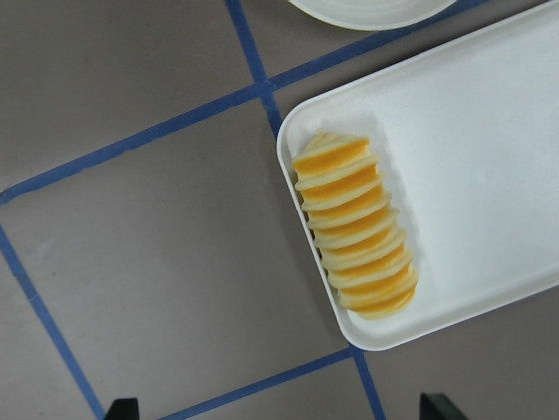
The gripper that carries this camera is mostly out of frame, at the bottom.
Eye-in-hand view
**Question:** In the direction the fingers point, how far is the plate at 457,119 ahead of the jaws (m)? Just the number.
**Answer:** 0.214

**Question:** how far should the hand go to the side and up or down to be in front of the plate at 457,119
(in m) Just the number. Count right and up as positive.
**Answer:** (+0.154, +0.128)

